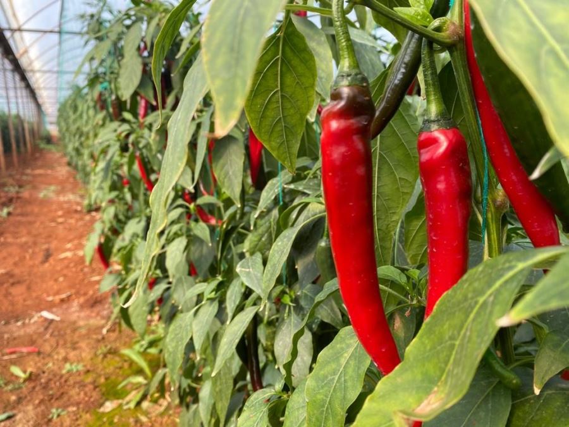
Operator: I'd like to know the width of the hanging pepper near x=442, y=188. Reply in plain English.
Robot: About 0.026 m.
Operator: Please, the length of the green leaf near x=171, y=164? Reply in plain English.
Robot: Somewhere around 0.143 m.
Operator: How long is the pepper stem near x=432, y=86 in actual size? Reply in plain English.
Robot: My estimate is 0.046 m.
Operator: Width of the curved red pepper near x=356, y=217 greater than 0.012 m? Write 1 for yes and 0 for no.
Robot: 1
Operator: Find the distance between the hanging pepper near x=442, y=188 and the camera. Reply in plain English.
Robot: 0.447 m.
